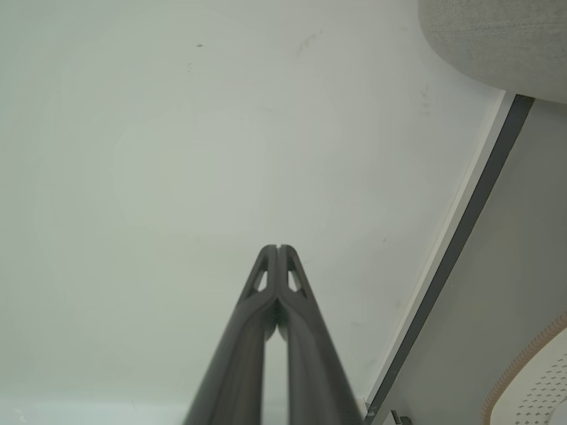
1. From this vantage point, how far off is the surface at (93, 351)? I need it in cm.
75.4 cm
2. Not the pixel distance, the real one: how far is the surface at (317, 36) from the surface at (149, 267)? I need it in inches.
22.2 in
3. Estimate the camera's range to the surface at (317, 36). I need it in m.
0.466 m
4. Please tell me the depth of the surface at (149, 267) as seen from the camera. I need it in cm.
64.1 cm
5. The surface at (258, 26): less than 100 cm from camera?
yes
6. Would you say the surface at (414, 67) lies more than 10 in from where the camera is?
yes
